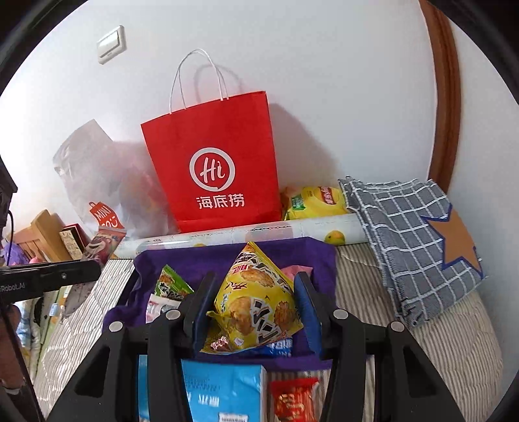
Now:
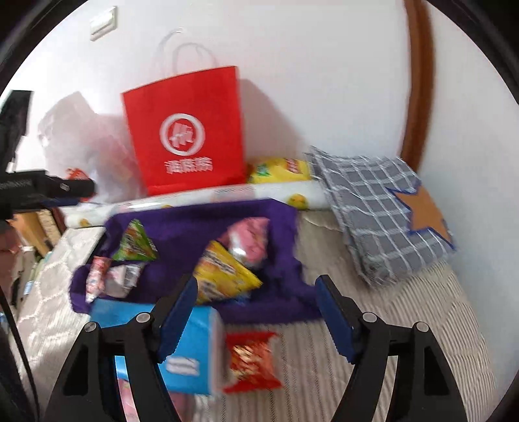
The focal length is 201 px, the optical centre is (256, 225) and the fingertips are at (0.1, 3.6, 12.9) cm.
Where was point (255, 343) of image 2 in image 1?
[298, 391]
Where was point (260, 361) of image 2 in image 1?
[302, 406]
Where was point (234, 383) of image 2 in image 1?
out of view
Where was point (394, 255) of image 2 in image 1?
[429, 293]
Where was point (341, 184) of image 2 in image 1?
[379, 221]
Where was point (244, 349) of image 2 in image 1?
[287, 397]
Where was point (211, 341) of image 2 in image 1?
[261, 397]
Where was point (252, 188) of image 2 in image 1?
[288, 225]
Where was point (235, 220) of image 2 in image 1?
[272, 259]
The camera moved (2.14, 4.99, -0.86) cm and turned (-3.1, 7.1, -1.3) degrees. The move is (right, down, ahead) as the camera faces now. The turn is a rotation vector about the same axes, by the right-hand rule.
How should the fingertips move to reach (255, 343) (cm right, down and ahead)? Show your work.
In image 1: (298, 391)
Lens distortion: too large to triangulate
Estimated depth ≈ 18.0 cm
Right of the camera ≈ -0.1 cm
Down from the camera ≈ 12.1 cm
From the fingertips = (right, down, depth) - fingertips = (-0.1, 12.1, 18.0) - (0.1, 3.6, 12.9) = (-0.2, 8.5, 5.1) cm
If I closed now, would that point be between the fingertips? no
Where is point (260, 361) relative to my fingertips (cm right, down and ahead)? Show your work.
In image 1: (302, 406)
Lens distortion: too large to triangulate
Estimated depth ≈ 16.1 cm
Right of the camera ≈ 0.4 cm
Down from the camera ≈ 13.0 cm
From the fingertips = (right, down, depth) - fingertips = (0.4, 13.0, 16.1) - (0.1, 3.6, 12.9) = (0.3, 9.4, 3.2) cm
If I closed now, would that point be between the fingertips? no
